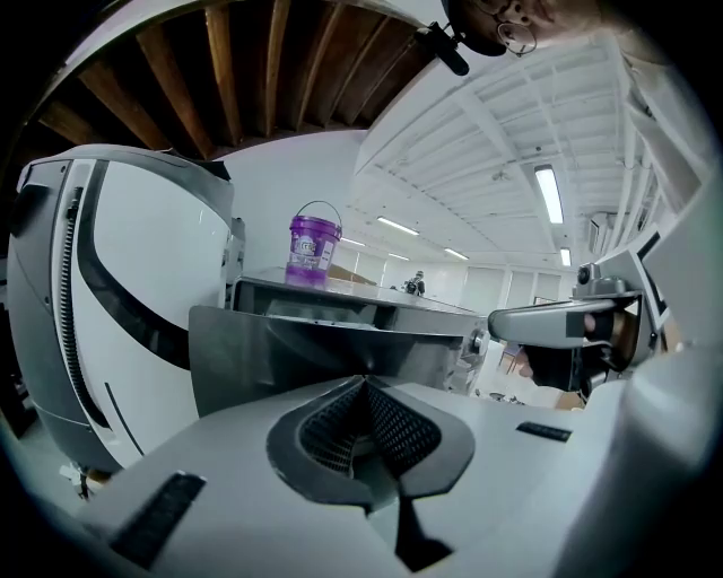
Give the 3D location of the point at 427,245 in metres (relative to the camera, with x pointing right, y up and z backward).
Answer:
(2.129, 1.377, -5.061)

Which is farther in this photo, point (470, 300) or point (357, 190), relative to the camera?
point (470, 300)

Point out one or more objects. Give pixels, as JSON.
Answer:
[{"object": "white appliance", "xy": [125, 292]}]

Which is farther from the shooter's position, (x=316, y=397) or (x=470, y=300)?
(x=470, y=300)

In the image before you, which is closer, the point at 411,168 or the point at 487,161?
the point at 487,161

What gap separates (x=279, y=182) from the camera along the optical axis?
1.287 m

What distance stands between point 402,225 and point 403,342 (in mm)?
4448

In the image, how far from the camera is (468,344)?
0.335 m

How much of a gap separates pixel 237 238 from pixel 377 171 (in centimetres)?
227.6

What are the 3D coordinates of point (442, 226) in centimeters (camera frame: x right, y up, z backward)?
(192.1, 147.1, -361.6)

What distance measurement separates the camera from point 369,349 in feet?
0.374

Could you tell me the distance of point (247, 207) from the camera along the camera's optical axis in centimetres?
121.5

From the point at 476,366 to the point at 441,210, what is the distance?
3342 mm

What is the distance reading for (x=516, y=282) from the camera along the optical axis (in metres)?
4.163

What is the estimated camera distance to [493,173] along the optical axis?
1.618 metres

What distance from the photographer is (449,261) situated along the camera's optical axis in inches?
233.30

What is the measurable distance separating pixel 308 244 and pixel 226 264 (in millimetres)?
283

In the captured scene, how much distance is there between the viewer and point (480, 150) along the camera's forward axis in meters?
1.379
